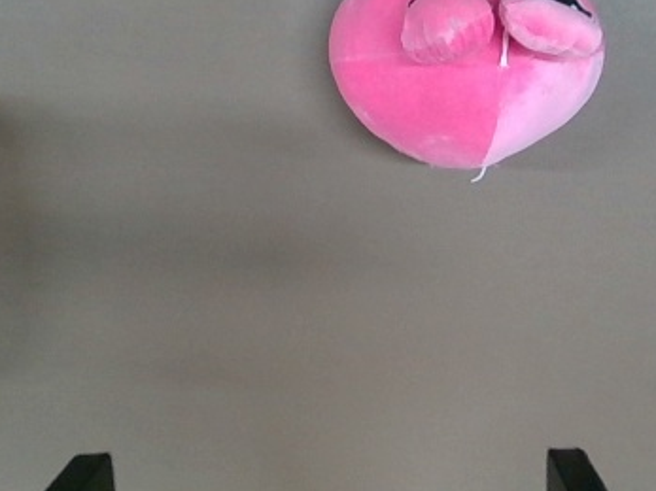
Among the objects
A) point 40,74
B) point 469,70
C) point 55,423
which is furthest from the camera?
point 55,423

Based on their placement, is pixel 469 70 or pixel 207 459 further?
pixel 207 459

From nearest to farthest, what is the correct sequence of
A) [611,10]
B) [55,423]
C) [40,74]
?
[611,10], [40,74], [55,423]

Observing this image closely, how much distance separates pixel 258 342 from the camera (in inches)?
25.58

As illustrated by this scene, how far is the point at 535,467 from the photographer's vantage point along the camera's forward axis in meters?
0.660

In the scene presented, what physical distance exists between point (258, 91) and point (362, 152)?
0.318 feet

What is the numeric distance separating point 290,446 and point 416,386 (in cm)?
12.8

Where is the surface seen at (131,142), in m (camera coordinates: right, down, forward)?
(-0.161, -0.085, 0.610)

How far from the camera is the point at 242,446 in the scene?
2.230 ft

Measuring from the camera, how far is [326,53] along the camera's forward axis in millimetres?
575

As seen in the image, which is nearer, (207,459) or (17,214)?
(17,214)

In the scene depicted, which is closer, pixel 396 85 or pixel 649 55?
pixel 396 85

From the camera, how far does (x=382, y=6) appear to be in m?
0.448

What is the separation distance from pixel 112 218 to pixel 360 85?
0.262 m

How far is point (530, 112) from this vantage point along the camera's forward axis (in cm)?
44.2

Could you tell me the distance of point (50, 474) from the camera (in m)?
0.707

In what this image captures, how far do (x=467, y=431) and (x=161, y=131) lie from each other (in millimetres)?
371

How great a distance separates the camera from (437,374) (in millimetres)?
643

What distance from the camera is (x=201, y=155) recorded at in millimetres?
608

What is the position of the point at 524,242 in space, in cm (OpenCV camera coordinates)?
(16.5, -0.2, 60.3)

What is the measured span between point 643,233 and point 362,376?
27.0 cm

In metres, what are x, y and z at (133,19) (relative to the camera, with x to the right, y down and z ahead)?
(-0.154, -0.180, 0.582)
